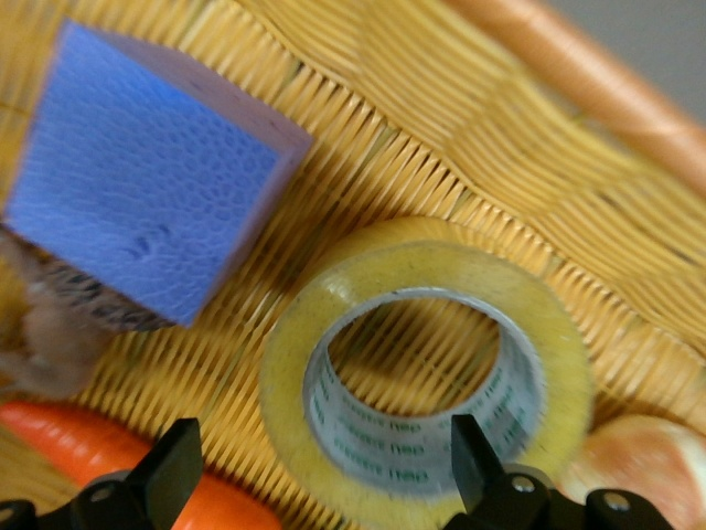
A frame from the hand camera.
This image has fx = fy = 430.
the point at column 338, row 348 depth: 18.2 cm
depth at the point at column 455, row 305: 17.5 cm
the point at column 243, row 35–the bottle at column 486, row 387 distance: not visible
